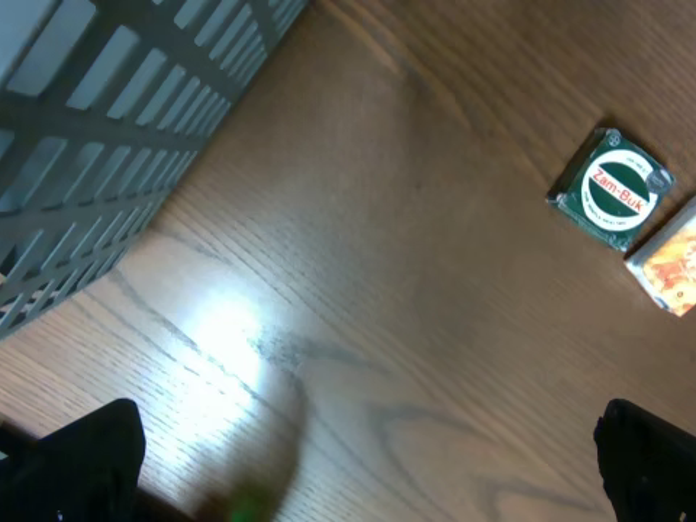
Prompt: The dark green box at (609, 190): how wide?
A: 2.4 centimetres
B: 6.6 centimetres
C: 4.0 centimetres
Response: B

